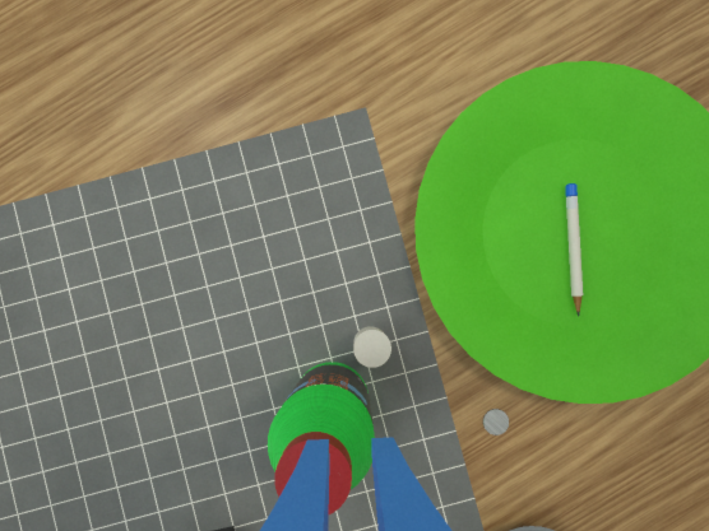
Q: From the camera, how far is the pen near (574, 245)? Reply in plain English.
A: Measured from the camera, the pen near (574, 245) is 35.3 cm away.
Q: What's the distance from my viewpoint to the bottle near (325, 418)? Reply in plain English.
A: The bottle near (325, 418) sits 22.6 cm from the camera.
Q: Tell me if the cylinder near (371, 346) is farther away than the spot at pixel (102, 164). Write 1 for yes and 0 for no.
A: 0
Q: From this vantage point, how far off is the coin near (495, 422)? Reply in plain English.
A: The distance from the camera to the coin near (495, 422) comes out to 35.4 cm.
Q: Where along the depth axis is the plate near (633, 229), counting from the camera? Reply in plain English.
A: From the look of it, the plate near (633, 229) is 36.1 cm from the camera.
Q: How far is the spot at pixel (557, 166) from where the picture was taken? Reply in plain English.
A: The camera sees the spot at pixel (557, 166) at a depth of 36.4 cm.
Q: What is the distance between the camera and the spot at pixel (626, 24)? Reply in plain English.
A: The estimated depth of the spot at pixel (626, 24) from the camera is 37.5 cm.
Q: What's the z-distance of the spot at pixel (592, 252) from the camera? Reply in plain English.
A: The depth of the spot at pixel (592, 252) is 36.0 cm.
